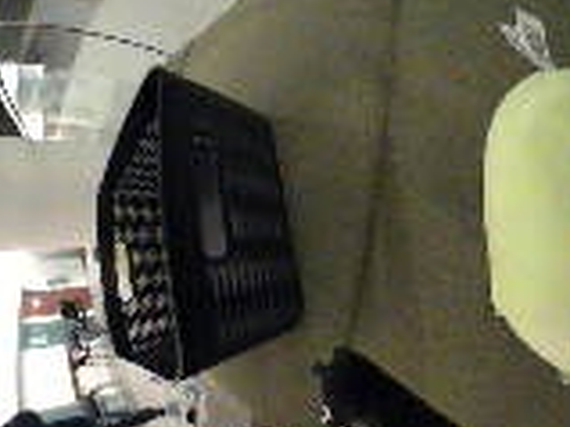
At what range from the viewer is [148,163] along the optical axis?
0.423m

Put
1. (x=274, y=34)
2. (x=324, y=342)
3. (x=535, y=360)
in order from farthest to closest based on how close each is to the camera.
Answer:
(x=274, y=34)
(x=324, y=342)
(x=535, y=360)

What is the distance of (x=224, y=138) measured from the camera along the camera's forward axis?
0.855 ft

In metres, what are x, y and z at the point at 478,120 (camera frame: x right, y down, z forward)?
(0.140, -0.078, 0.170)

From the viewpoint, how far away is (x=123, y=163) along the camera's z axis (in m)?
0.408

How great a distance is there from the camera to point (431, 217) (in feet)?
0.621

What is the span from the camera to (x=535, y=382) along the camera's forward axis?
107 mm

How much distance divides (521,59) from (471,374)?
0.249 meters

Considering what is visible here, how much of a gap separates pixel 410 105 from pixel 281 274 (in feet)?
0.642

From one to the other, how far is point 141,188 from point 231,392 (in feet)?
1.327

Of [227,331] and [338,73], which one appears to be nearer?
[227,331]

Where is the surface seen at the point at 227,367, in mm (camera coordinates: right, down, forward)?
(-101, 243, 388)

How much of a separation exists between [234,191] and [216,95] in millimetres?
110

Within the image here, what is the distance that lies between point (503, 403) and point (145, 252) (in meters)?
0.589

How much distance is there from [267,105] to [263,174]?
0.409ft

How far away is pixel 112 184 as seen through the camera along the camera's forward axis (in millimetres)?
461

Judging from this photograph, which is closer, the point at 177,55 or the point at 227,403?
the point at 177,55

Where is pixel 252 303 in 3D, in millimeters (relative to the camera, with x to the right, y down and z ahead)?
(-29, 75, 222)

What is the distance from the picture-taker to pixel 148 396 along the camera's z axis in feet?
7.924

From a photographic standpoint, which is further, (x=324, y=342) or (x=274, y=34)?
(x=274, y=34)

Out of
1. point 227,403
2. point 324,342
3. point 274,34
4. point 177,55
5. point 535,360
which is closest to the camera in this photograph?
point 535,360

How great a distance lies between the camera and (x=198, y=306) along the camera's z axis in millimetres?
182

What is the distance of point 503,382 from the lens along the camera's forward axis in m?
0.124
